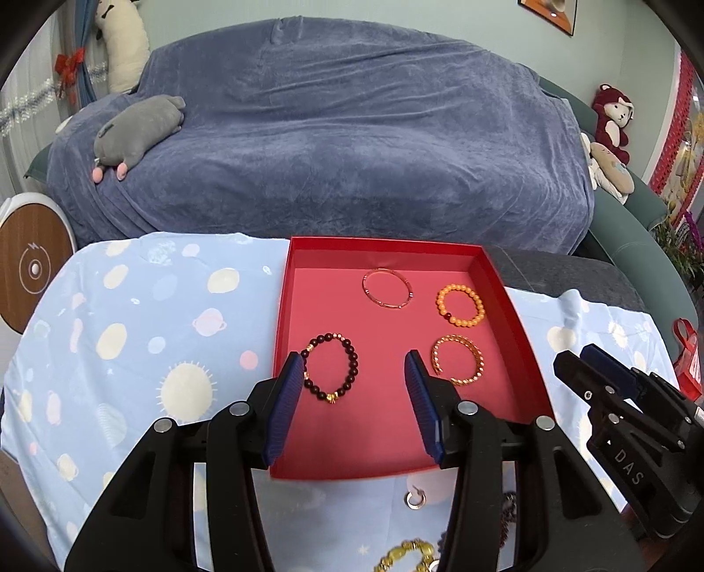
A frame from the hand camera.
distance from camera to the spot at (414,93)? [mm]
863 mm
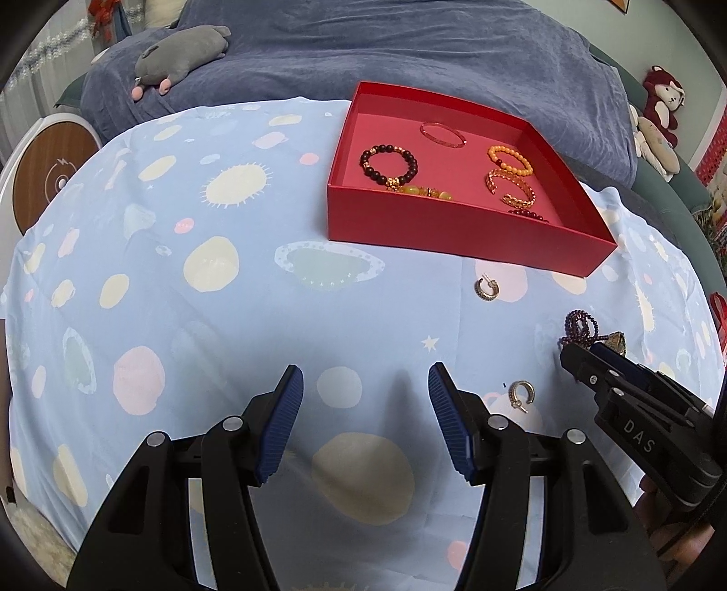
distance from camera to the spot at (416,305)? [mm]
173 mm
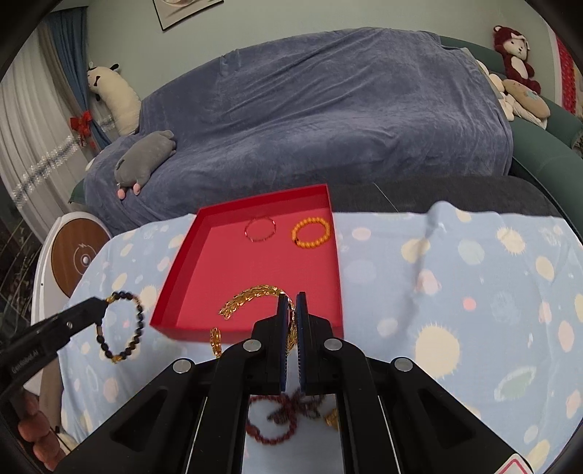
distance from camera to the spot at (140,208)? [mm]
926 mm
